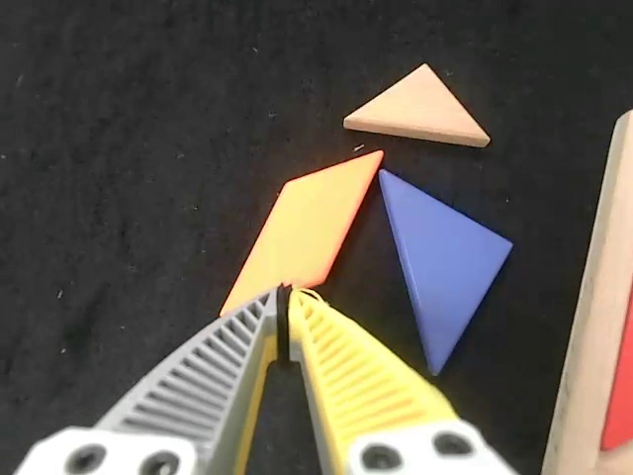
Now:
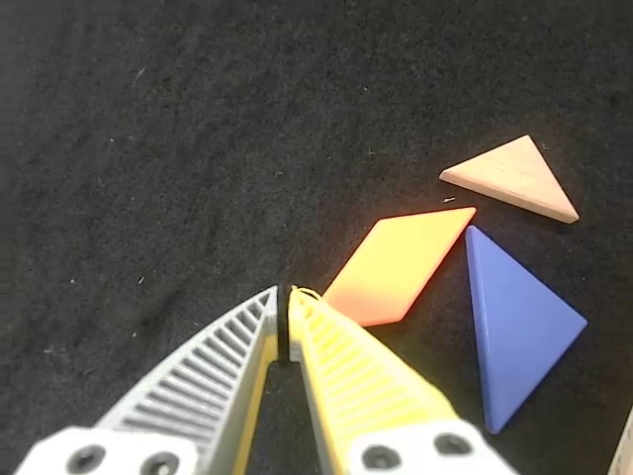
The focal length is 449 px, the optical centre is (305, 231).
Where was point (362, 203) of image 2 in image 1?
[271, 169]
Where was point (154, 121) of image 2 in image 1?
[43, 127]
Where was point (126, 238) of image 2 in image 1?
[36, 255]
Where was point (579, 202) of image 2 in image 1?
[488, 123]
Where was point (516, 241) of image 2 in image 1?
[432, 177]
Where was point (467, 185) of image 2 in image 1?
[372, 129]
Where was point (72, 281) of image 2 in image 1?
out of view
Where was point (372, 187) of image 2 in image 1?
[278, 151]
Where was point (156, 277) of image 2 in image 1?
[74, 288]
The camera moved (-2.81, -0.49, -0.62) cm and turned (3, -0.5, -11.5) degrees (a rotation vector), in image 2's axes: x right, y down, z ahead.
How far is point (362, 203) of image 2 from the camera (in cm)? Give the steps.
Match in image 1: (271, 169)
Lens distortion: small
With the camera's turn undone = (271, 169) rotated by (-3, 0.5, 11.5) degrees = (286, 188)
Parallax in x = 286 - 362 = -76 px
Pixels from centre = 286 - 305 = -19 px
Depth = (focal length · move right - pixels from centre · move ahead) / parallax = (449 · (-2.81) - (-19) · (-0.62)) / (-76) = (-1261.69 - 11.78) / (-76) = -1273.47 / (-76) = 16.8 cm
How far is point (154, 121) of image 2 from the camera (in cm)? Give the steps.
Match in image 1: (43, 127)
Lens distortion: small
With the camera's turn undone = (43, 127) rotated by (-3, 0.5, 11.5) degrees = (75, 103)
Parallax in x = 75 - 154 = -79 px
Pixels from centre = 75 - 305 = -230 px
Depth = (focal length · move right - pixels from centre · move ahead) / parallax = (449 · (-2.81) - (-230) · (-0.62)) / (-79) = (-1261.69 - 142.6) / (-79) = -1404.29 / (-79) = 17.8 cm
